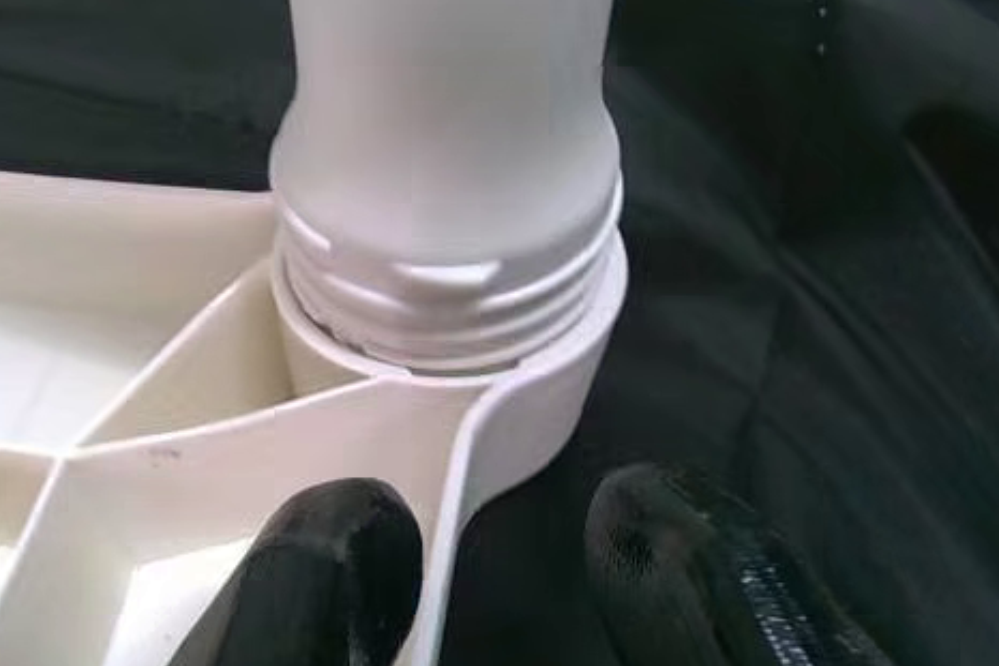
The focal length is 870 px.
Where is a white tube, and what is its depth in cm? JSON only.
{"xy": [446, 170], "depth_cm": 12.6}
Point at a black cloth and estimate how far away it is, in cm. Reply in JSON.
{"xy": [852, 337], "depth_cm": 20.6}
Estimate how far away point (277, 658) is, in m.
0.065
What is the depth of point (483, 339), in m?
0.143
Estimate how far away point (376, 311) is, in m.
0.142
